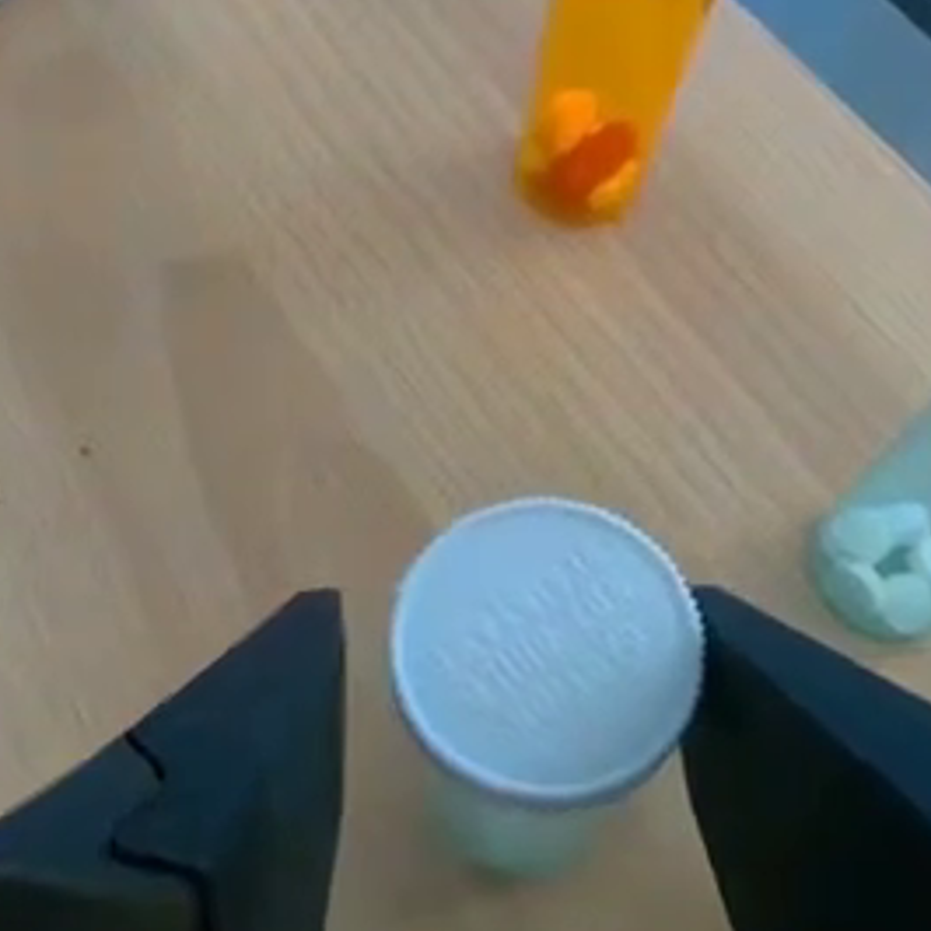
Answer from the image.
**Question:** Verify: width of the white cap seen at (547,635) > 0.6 inches?
**Answer:** Yes

**Question:** How far from the camera would you say the white cap seen at (547,635) is? Answer in inches. Leave out the unit.
**Answer:** 3.7

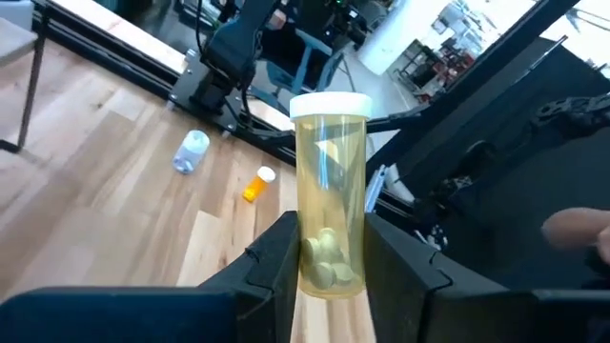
**Question:** Verify: width of the yellow medicine bottle seen at (329,113) > 1.4 inches?
**Answer:** No

**Question:** How far from the camera would you say the yellow medicine bottle seen at (329,113) is? Answer in inches. Leave out the unit.
**Answer:** 3.7

